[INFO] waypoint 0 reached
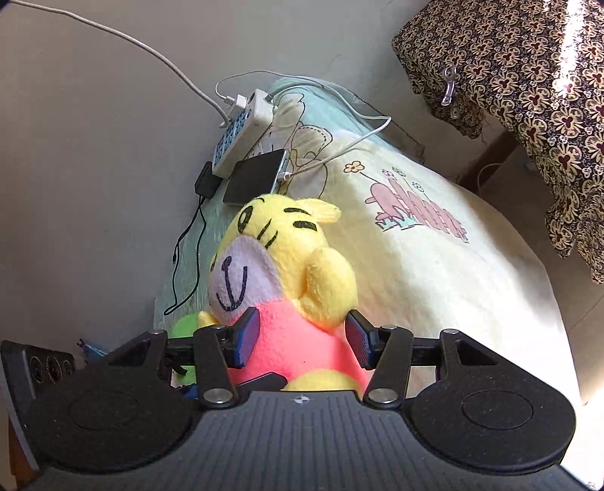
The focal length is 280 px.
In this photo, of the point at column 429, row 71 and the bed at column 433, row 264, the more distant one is the point at column 429, row 71.
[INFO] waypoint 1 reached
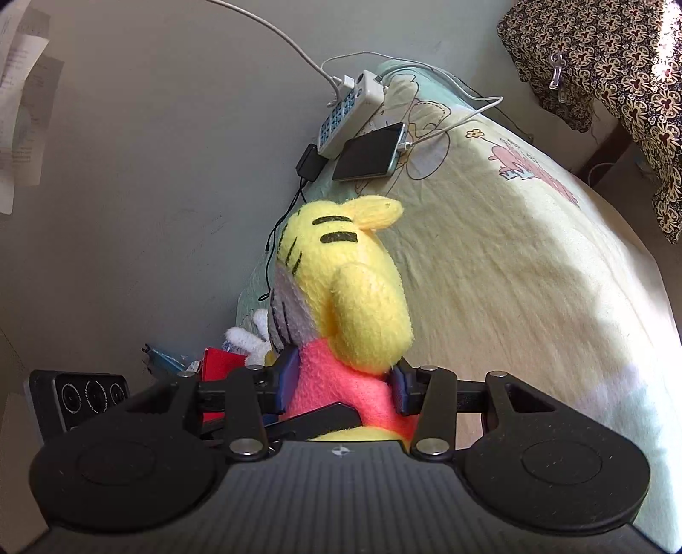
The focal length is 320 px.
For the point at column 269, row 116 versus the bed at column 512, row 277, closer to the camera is the bed at column 512, row 277.
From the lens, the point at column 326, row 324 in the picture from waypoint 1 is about 0.124 m away.
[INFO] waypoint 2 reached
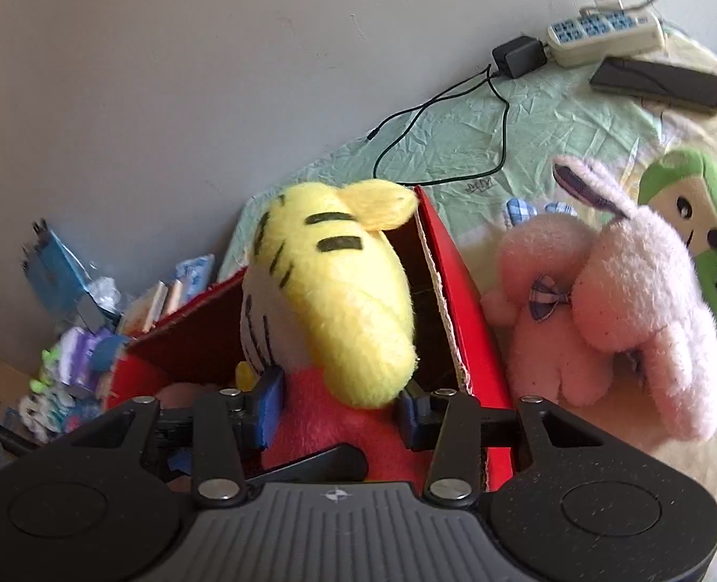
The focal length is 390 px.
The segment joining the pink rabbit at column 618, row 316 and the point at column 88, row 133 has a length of 0.781 m.
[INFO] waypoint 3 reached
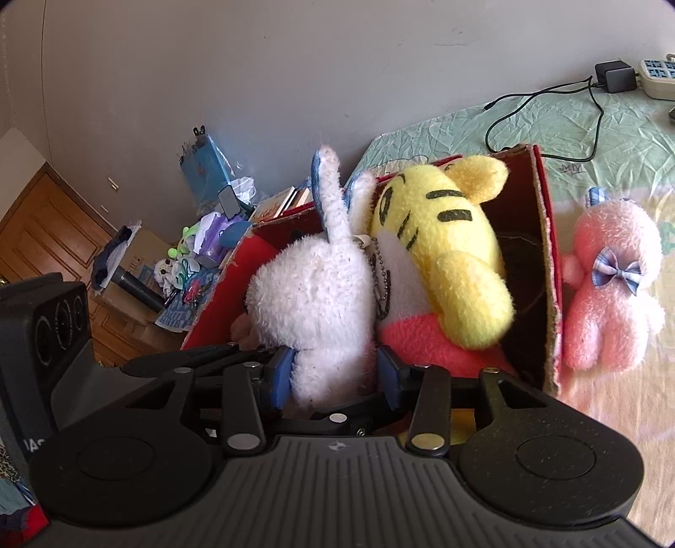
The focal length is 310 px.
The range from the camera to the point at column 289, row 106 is 0.647 m.
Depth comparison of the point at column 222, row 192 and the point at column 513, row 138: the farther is the point at column 222, row 192.
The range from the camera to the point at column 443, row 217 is 0.130 m.
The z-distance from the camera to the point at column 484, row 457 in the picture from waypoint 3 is 0.049 m.
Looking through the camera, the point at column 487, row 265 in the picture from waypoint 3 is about 0.117 m away.
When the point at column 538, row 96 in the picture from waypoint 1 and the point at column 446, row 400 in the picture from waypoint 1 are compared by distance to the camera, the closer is the point at column 446, row 400 in the picture from waypoint 1.
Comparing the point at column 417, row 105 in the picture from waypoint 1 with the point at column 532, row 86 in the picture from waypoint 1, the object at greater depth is the point at column 532, row 86 in the picture from waypoint 1.
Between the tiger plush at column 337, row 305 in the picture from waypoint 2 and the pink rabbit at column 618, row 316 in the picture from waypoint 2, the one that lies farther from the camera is the pink rabbit.
